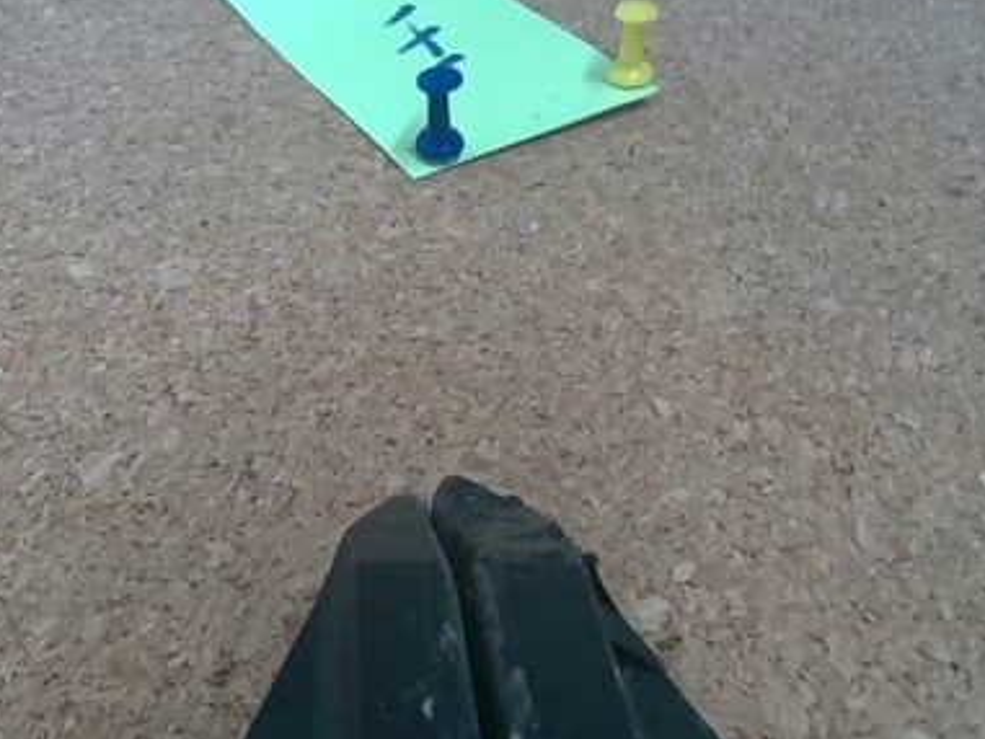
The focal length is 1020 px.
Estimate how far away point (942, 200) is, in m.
0.16
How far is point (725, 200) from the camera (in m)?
0.15
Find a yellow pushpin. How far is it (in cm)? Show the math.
Location: (634, 42)
Opposite edges: (630, 89), (633, 1)
Apparent size = sqrt((633 - 630)^2 + (89 - 1)^2) = 88 px
Real size: about 1.4 cm
Distance from the camera = focal length * real size / apparent size = 1020 * 1.4 / 88 = 16.2 cm
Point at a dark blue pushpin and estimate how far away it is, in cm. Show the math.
Location: (438, 112)
Opposite edges: (439, 63), (439, 161)
Apparent size = 161 - 63 = 98 px
Real size: about 1.5 cm
Distance from the camera = focal length * real size / apparent size = 1020 * 1.5 / 98 = 15.6 cm
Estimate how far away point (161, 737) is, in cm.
9.3
